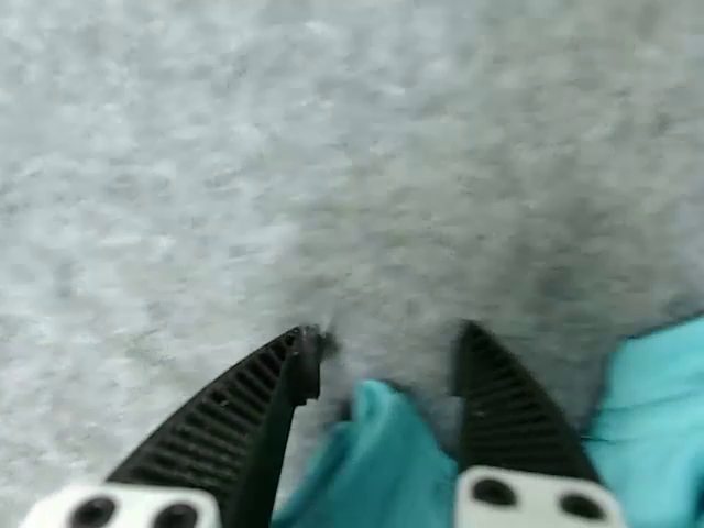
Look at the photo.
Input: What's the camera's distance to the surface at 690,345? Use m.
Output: The camera is separated from the surface at 690,345 by 0.113 m.
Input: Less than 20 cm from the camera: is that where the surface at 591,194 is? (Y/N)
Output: Y
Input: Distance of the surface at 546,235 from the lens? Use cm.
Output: The distance from the camera to the surface at 546,235 is 10.9 cm.
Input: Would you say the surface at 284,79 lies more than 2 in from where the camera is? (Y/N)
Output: Y
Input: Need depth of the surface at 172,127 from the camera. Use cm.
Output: The camera is separated from the surface at 172,127 by 9.8 cm.
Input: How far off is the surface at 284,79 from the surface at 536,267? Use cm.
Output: The estimated distance from the surface at 284,79 to the surface at 536,267 is 6.7 cm.
